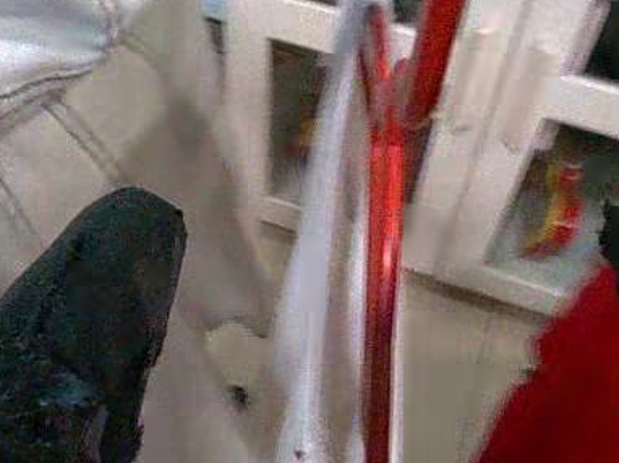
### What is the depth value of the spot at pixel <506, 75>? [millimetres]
763 mm

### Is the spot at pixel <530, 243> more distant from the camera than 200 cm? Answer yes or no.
no

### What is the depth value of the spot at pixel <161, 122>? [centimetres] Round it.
32 cm

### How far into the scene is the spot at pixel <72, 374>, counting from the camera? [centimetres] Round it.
7 cm

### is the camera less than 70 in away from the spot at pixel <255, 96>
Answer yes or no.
yes

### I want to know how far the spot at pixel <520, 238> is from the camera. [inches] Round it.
40 in

